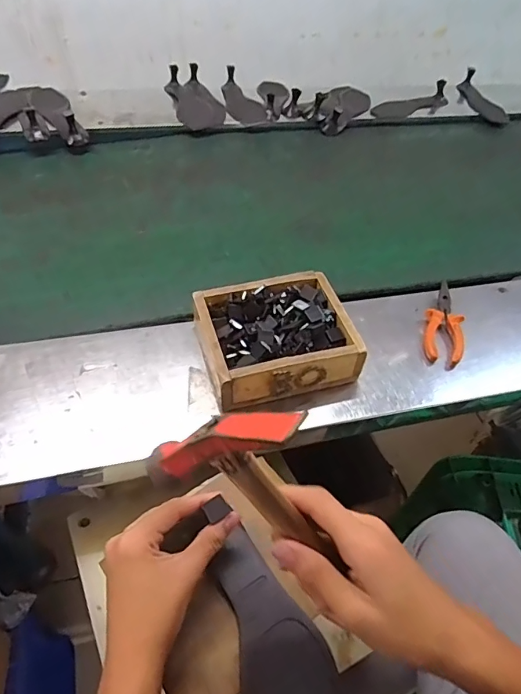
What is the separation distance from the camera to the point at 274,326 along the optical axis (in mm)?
569

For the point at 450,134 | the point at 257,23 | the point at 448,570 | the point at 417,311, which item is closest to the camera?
the point at 448,570

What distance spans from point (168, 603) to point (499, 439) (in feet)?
3.616

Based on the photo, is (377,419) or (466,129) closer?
(377,419)

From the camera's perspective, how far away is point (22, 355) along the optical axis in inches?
22.80

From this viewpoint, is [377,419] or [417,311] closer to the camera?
[377,419]

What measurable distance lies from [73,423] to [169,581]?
249 millimetres

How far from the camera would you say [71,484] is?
49.8 centimetres

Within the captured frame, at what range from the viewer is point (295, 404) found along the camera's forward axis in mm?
580

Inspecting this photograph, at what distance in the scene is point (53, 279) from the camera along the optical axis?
28.67 inches

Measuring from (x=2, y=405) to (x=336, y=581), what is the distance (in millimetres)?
432

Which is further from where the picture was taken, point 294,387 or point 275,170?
point 275,170

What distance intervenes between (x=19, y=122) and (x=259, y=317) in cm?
74.8

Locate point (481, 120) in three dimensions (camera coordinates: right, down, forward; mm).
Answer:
(572, -586, 1202)

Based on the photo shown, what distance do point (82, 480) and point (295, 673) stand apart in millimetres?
287

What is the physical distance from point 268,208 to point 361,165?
0.275 m

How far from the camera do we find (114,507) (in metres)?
0.582

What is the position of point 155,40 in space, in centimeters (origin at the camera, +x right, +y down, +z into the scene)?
(-37.9, -110.3, 168.8)

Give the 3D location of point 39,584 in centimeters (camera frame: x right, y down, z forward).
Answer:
(-49.9, 53.7, 103.6)

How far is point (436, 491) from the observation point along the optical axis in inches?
30.99

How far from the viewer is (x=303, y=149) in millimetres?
1036

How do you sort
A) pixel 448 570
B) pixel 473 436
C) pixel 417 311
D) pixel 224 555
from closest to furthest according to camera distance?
pixel 224 555 < pixel 448 570 < pixel 417 311 < pixel 473 436

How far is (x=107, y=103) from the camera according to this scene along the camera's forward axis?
1.044 meters
